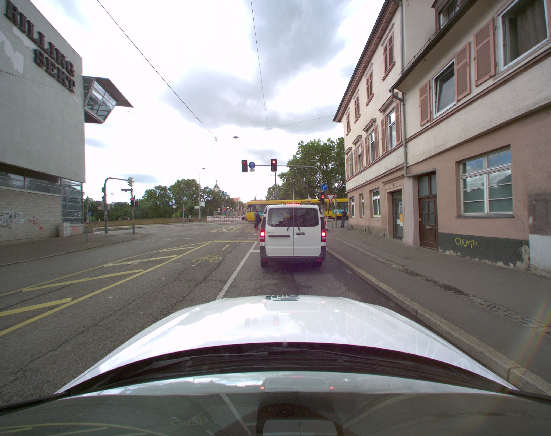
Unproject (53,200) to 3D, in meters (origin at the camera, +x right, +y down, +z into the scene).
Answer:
(-17.70, -1.23, 16.16)

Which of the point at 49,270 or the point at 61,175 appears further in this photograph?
the point at 61,175

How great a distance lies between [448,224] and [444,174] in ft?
5.61

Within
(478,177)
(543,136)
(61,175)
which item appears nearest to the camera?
(543,136)

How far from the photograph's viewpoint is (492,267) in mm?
5361

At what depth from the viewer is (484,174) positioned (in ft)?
19.9

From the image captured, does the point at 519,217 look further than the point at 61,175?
No

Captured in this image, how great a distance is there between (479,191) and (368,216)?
8.21 metres

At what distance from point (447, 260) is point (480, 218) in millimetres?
1506

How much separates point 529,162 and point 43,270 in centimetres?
1342

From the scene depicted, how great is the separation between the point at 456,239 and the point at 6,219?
23543 mm

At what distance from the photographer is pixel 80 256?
8.78 metres

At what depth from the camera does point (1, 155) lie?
37.8 ft

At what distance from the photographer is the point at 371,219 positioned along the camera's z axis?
13790 millimetres

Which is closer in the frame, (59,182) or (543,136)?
(543,136)

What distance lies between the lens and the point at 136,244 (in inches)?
454

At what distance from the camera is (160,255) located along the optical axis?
814 cm

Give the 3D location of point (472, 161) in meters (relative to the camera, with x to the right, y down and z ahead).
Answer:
(6.03, -1.71, 6.44)

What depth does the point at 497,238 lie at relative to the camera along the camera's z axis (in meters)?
5.56

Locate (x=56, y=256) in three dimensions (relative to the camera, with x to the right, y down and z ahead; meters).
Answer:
(-9.95, 1.76, 9.21)

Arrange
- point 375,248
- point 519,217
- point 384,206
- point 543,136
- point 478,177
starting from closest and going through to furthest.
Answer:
point 543,136
point 519,217
point 478,177
point 375,248
point 384,206

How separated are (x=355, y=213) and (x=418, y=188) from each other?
821cm

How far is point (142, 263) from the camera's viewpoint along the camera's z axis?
269 inches
